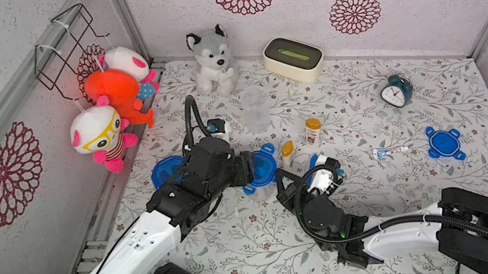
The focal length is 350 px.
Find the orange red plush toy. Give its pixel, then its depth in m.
(114, 88), 0.911 m
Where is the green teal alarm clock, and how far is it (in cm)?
(397, 93), 107.7 cm
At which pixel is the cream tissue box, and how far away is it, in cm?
(300, 61), 115.1 cm
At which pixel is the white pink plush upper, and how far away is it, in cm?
(118, 58), 96.3 cm
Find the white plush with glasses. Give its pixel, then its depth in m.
(98, 131), 0.817 m
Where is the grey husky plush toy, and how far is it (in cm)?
(217, 71), 104.9 cm
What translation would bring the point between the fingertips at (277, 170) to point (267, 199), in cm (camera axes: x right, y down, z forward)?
-3.1, 10.1, 10.3
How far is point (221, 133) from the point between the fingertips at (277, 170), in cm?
17.1
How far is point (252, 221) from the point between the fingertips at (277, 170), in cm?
17.6
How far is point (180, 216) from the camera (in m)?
0.542
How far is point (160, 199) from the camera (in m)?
0.563
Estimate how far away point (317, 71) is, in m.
1.134
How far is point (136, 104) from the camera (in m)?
0.995
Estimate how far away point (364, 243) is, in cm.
60.8
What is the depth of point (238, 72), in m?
1.200
